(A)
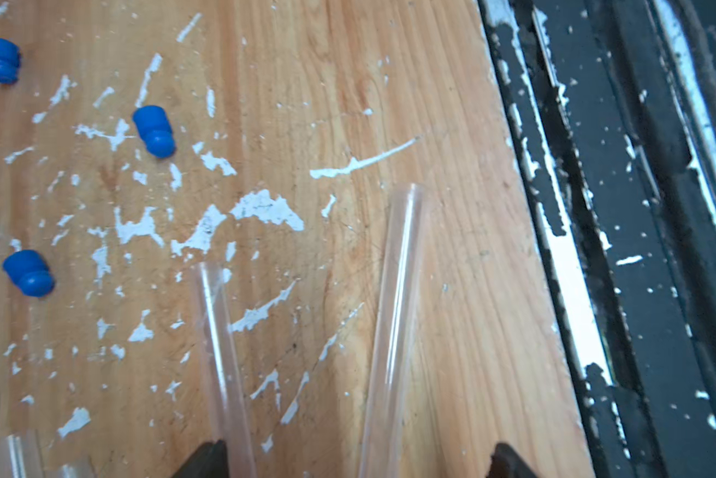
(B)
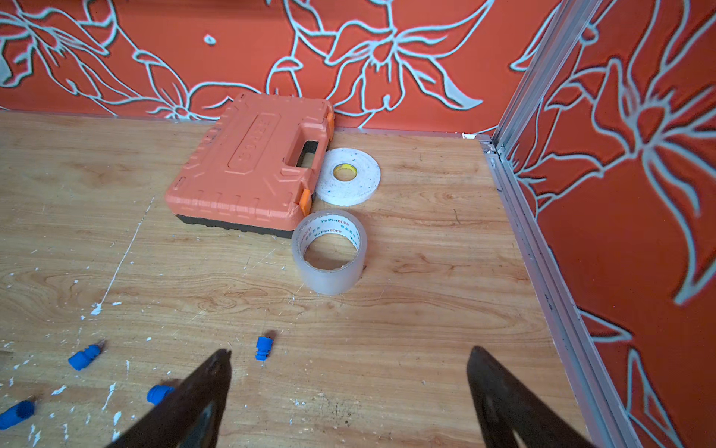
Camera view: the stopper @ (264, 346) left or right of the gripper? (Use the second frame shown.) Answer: Left
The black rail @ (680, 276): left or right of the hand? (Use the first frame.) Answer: Right
